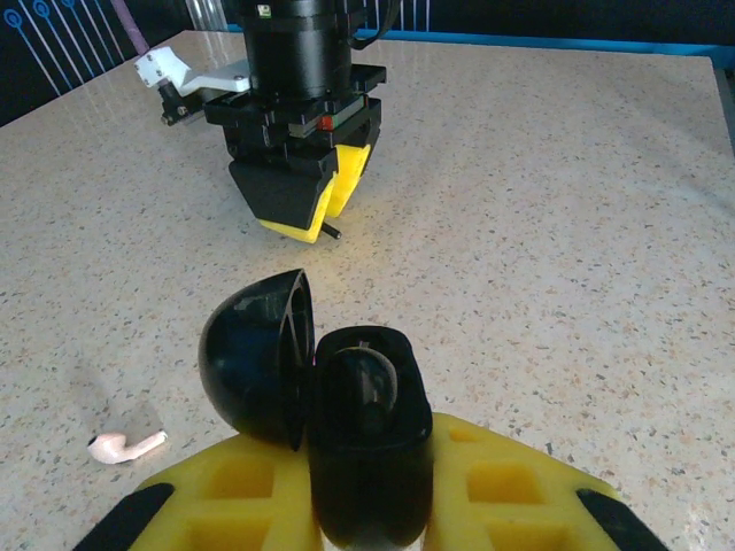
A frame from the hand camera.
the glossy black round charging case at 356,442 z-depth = 6 cm
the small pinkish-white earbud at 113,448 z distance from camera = 20 cm
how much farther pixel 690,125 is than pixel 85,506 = 17 cm
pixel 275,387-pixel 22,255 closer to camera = pixel 275,387
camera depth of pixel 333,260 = 30 cm
